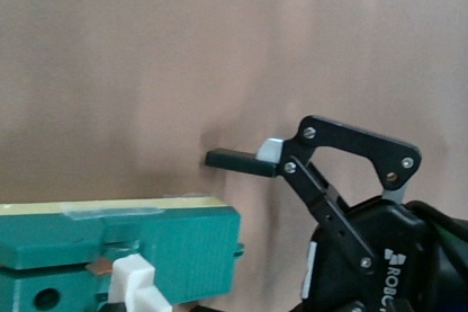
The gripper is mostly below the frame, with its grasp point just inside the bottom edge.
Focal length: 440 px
which way to nudge the arm for the white lever at (144, 311), left or right
(A) left (B) right
Answer: (A)
how far forward along the gripper's axis is the switch at (93, 266) relative to the finger tips
Answer: 0.5 cm
From the camera, how far is the white lever at (144, 311)?
(A) 7.6 cm (B) 14.4 cm
Answer: (B)
The gripper needs to line up with the switch at (93, 266); what side-to-side move does that take?
(A) left: 6.4 cm (B) right: 6.4 cm
Answer: (A)
Up or down from the gripper's aim in the wrist cam: how far to the switch at (93, 266)?
Answer: up: 1.4 cm
